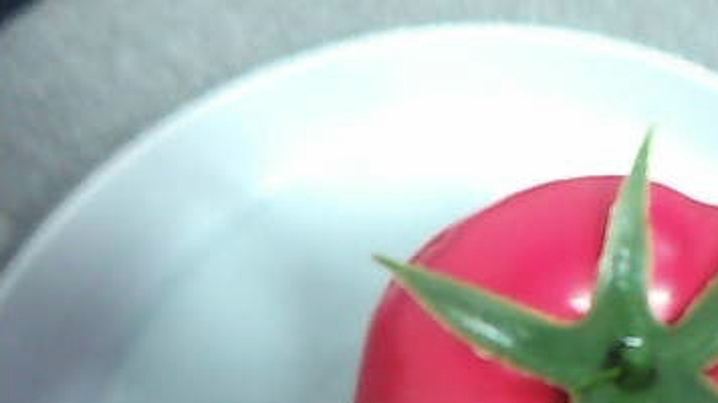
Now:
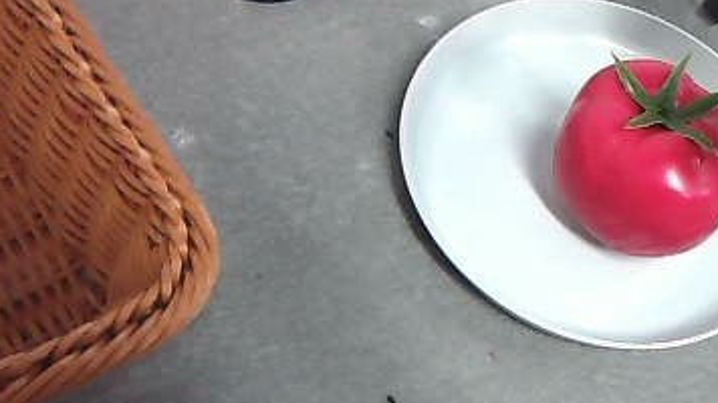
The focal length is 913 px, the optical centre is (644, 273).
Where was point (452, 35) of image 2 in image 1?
[25, 275]
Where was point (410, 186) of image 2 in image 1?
out of view
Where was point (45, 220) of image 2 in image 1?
out of view
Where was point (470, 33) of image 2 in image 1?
[77, 244]
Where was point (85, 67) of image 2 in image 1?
out of view
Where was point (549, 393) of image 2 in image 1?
out of view
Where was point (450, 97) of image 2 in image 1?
out of view
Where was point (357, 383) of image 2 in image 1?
out of view
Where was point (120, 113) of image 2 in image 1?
out of view
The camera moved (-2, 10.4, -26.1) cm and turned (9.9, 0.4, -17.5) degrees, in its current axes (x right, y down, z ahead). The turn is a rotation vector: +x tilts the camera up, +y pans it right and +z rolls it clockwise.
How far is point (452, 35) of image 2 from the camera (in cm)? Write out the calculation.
In image 1: (25, 275)
Lens distortion: small
With the camera's turn undone = (25, 275) rotated by (-9.9, -0.4, 17.5) degrees = (22, 243)
Parallax in x = 22 − 452 = -430 px
Pixels from centre = 22 − 644 = -622 px
Depth = (focal length × move right − pixels from centre × move ahead) / parallax = (913 × (-2) − (-622) × (-26.1)) / (-430) = (-1826 − 16234.2) / (-430) = -18060.2 / (-430) = 42.0 cm
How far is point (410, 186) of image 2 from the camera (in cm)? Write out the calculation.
In image 1: out of view, so can't triangulate
Estimated depth ≈ 37.5 cm
